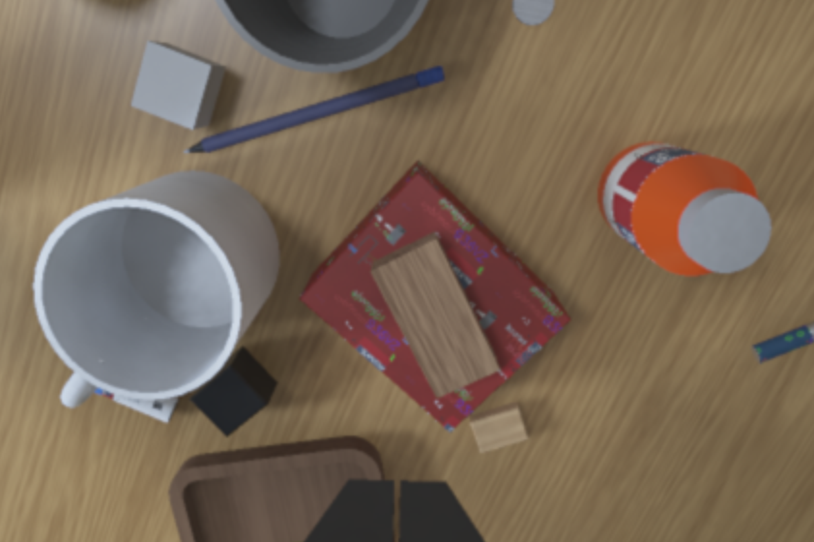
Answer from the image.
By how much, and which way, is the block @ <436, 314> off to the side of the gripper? It's 0.015 m to the right.
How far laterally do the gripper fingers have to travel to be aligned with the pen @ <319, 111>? Around 0.041 m to the left.
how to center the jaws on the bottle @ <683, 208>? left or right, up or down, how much Translate 0.110 m to the right and 0.016 m up.
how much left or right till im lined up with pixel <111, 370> 0.129 m to the left, more or less.
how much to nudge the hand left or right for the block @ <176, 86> Roughly 0.105 m to the left for the block @ <176, 86>.
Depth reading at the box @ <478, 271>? Close to 0.368 m.
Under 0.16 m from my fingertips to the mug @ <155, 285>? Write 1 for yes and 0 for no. 0
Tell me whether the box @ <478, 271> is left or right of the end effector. I'd say right.
